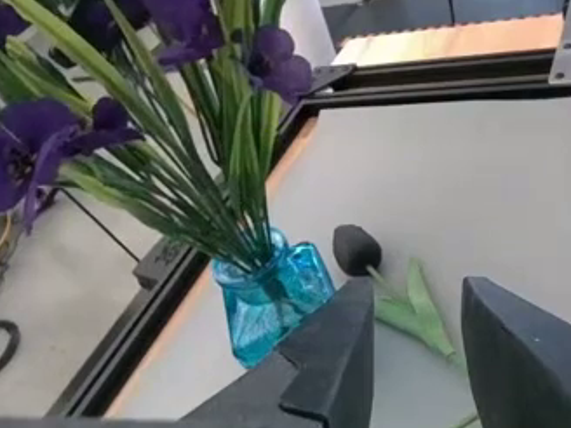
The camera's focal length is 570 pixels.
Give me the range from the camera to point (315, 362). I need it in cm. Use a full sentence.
Measured from the camera, point (315, 362) is 7.0 cm away.
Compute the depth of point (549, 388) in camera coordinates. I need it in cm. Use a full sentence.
Point (549, 388) has a depth from the camera of 6.4 cm.
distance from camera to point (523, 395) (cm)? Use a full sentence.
The z-distance from the camera to point (523, 395) is 7.2 cm.
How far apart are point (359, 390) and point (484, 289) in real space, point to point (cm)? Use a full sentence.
Point (359, 390) and point (484, 289) sit about 3.0 cm from each other.
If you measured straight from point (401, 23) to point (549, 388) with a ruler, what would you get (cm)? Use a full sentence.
In the real scene, point (401, 23) and point (549, 388) are separated by 287.8 cm, point to point.
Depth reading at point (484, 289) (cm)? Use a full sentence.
Point (484, 289) has a depth from the camera of 9.3 cm.
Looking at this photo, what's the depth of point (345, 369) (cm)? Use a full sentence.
Measured from the camera, point (345, 369) is 6.8 cm away.
